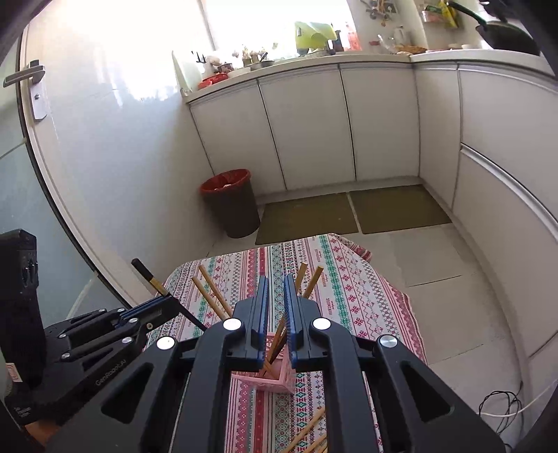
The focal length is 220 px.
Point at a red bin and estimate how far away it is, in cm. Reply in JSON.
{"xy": [227, 192], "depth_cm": 94.6}
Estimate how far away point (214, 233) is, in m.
1.15
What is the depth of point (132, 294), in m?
0.46
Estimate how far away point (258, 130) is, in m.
1.01
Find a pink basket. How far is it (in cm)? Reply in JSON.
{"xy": [283, 384], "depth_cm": 21.6}
